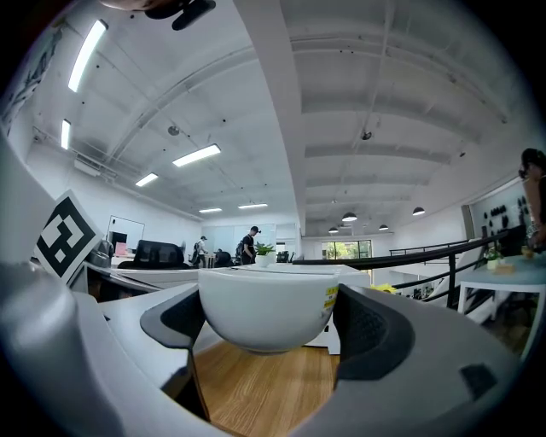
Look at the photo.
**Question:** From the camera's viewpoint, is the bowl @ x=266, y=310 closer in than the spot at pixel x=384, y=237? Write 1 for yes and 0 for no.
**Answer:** 1

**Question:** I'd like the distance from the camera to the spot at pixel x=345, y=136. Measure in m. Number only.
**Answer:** 2.50

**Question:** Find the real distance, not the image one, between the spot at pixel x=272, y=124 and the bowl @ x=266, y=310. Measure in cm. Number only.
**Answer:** 307

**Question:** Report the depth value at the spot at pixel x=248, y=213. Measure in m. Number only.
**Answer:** 5.77

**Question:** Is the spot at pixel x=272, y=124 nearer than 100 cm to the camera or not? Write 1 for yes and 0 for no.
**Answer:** 0

